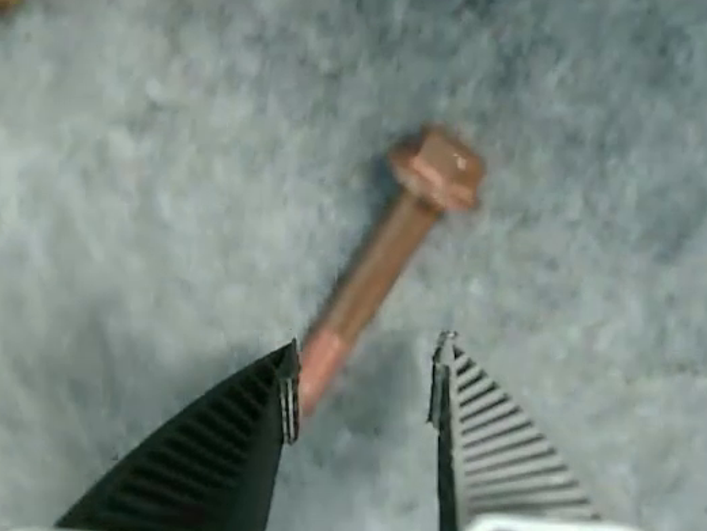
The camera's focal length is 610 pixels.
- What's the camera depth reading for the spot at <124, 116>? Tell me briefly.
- Depth: 13.3 cm.
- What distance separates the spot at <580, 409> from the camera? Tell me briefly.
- Depth: 14.7 cm.
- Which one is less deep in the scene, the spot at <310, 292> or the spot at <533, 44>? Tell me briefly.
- Going with the spot at <533, 44>.
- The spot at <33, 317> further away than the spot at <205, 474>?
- yes
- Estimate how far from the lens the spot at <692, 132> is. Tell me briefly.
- 12.1 cm.
